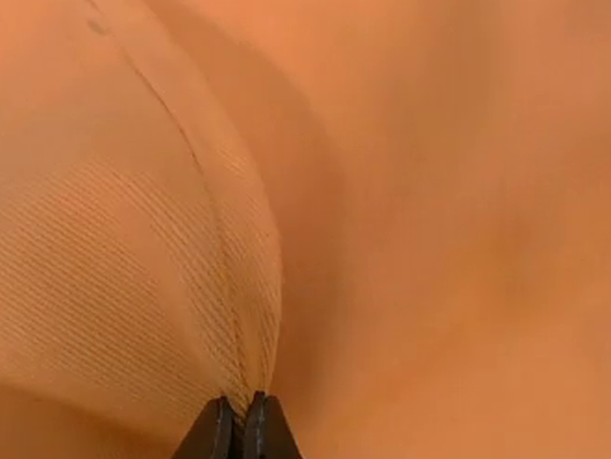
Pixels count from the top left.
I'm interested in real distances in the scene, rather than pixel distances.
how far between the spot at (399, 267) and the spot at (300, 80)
56 millimeters

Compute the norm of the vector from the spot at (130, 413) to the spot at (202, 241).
47 millimeters

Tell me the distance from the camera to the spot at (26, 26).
220 millimeters

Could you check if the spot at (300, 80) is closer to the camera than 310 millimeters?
yes

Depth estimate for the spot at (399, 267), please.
183 millimeters

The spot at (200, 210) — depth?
172 millimeters

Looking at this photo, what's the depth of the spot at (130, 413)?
176 millimeters

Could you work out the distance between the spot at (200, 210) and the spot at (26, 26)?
93 millimeters

